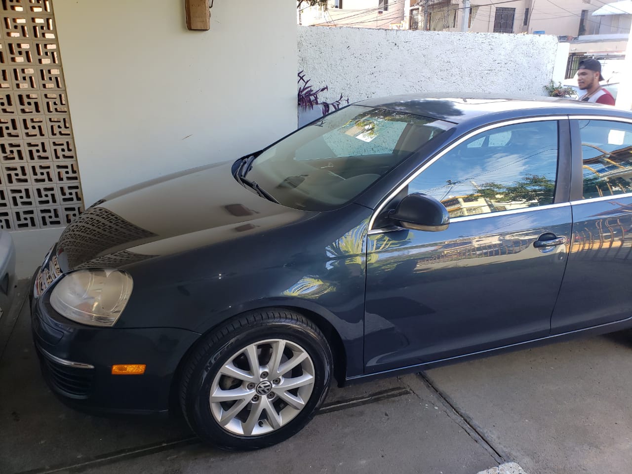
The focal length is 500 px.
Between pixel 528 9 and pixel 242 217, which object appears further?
pixel 528 9

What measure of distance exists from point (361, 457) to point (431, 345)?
66cm

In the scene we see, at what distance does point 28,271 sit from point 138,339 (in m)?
2.99

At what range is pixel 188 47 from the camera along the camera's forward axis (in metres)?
4.40

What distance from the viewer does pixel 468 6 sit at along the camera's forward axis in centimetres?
2166

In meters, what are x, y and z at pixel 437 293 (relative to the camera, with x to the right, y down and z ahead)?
(0.60, 0.28, 2.46)

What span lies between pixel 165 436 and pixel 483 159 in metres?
2.18

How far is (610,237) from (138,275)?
98.4 inches

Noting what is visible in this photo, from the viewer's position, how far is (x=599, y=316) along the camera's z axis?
9.75ft

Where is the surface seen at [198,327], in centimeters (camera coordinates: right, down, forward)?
(-50, 38, 209)

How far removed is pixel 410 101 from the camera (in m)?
3.17

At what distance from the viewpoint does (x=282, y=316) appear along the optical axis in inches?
87.0

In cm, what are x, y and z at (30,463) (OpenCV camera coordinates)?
(-134, 106, 233)

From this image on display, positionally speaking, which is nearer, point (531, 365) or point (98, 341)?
point (98, 341)

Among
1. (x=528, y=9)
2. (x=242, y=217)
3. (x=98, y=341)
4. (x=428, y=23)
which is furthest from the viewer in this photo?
(x=528, y=9)

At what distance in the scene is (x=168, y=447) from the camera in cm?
244

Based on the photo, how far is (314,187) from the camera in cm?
271

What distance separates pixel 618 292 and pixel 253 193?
2.22 meters

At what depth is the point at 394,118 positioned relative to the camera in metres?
2.95

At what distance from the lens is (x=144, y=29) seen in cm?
423

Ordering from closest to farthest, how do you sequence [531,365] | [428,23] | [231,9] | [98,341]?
[98,341], [531,365], [231,9], [428,23]

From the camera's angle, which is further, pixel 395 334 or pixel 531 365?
pixel 531 365

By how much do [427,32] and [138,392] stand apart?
5.72 metres
